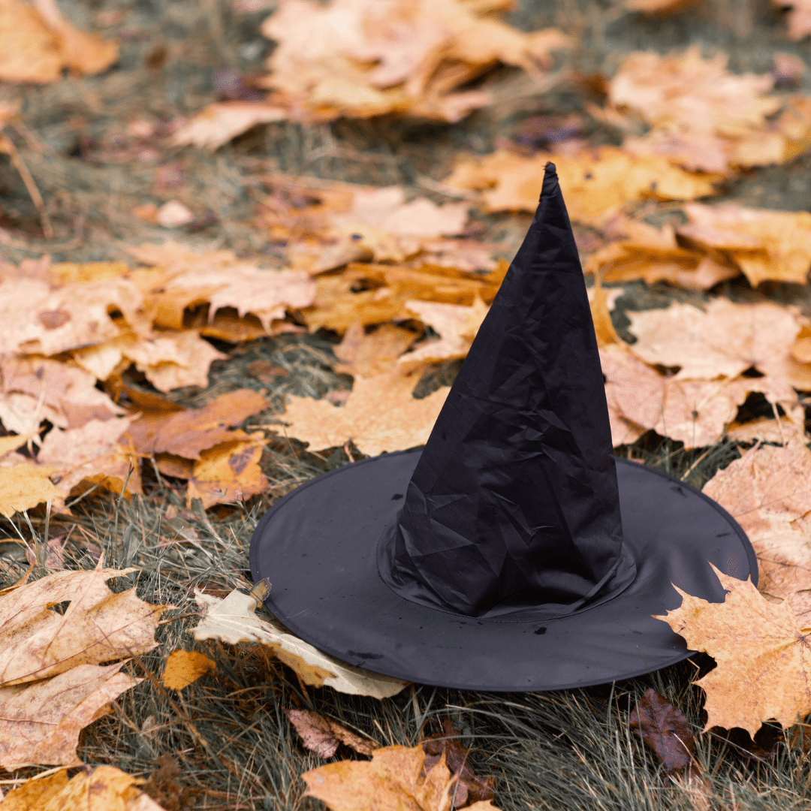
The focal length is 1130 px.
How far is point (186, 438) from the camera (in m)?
1.091
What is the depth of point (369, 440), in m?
1.058
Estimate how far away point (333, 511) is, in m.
0.907
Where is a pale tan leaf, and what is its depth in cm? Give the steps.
Location: (286, 647)
Endpoints: (195, 597), (395, 694)
Size in pixels = √((395 − 195)² + (694 − 597)²) = 222 px
True size ≈ 15.5 cm
Depth = focal length × true size ÷ size in pixels = 1130 × 15.5 ÷ 222 = 78.9 cm
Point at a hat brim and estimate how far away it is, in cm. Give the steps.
Location: (486, 649)
Endpoints: (254, 576), (753, 580)
Size in pixels = √((753 − 254)² + (580 − 576)²) = 499 px
True size ≈ 35.9 cm
Depth = focal length × true size ÷ size in pixels = 1130 × 35.9 ÷ 499 = 81.3 cm
